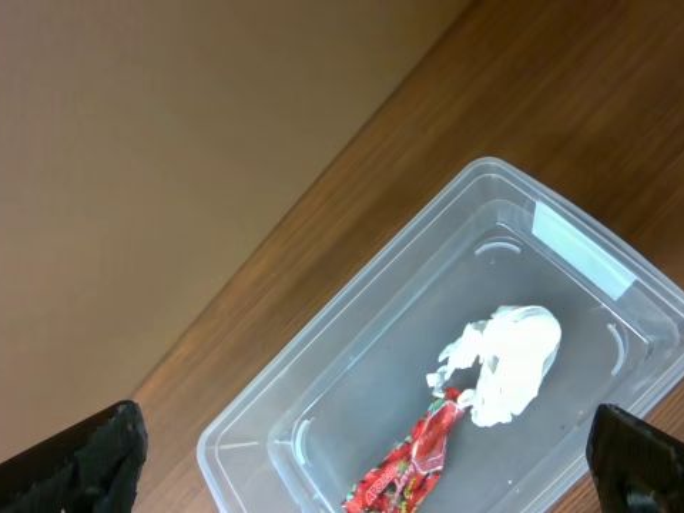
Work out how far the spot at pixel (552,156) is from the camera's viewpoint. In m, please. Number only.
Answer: 0.415
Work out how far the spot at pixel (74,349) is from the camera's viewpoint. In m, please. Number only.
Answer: 0.431
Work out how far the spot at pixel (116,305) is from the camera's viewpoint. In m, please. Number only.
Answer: 0.432
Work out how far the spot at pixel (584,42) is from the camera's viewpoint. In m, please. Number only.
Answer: 0.434
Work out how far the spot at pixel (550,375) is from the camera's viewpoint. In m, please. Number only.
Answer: 0.359
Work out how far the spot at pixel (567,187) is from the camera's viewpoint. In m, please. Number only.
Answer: 0.401
